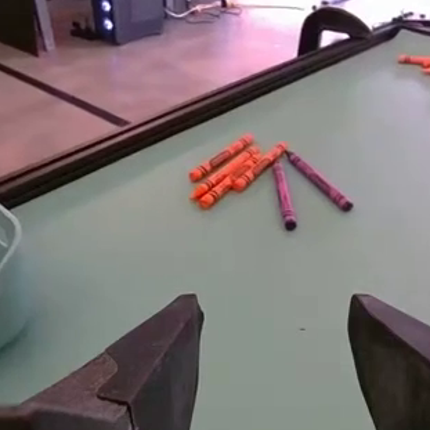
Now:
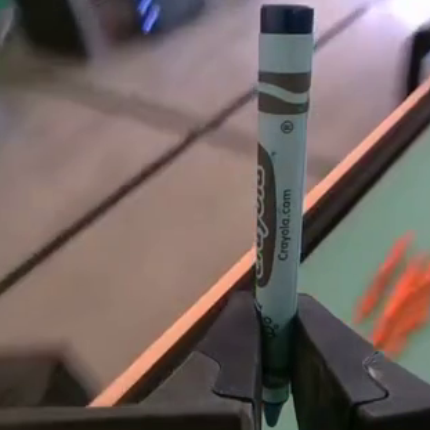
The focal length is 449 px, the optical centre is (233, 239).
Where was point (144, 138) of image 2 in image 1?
[76, 127]
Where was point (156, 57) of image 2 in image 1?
[104, 59]
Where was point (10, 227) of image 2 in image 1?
out of view
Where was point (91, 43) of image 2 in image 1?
[40, 34]
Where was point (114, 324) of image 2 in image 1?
hidden
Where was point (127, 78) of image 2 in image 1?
[71, 72]
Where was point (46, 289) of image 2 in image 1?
out of view
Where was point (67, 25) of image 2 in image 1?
[17, 11]
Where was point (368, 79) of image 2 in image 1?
hidden
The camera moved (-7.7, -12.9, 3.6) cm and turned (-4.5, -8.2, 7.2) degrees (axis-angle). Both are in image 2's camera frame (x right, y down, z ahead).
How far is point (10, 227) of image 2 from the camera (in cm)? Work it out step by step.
Same point in image 1: out of view, so can't triangulate
Estimated depth ≈ 161.0 cm
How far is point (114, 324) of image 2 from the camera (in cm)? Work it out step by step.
Same point in image 1: hidden, so can't triangulate
Estimated depth ≈ 122.2 cm
